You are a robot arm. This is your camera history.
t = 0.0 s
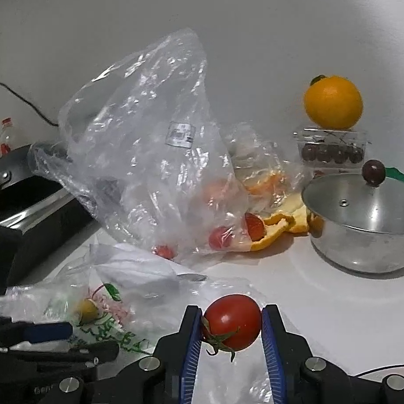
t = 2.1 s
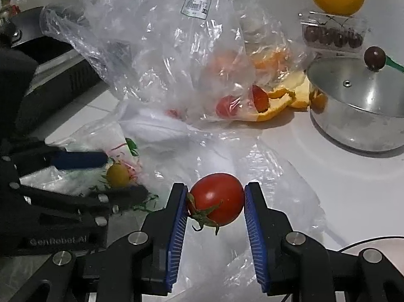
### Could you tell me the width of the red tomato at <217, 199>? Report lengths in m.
0.027

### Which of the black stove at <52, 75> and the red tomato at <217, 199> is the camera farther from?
black stove

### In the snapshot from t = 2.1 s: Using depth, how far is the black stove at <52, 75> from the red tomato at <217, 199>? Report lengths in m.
0.337

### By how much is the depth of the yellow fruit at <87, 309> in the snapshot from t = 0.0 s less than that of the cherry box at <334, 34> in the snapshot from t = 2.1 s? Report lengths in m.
0.146

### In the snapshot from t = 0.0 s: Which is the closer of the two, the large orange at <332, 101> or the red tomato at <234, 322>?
red tomato

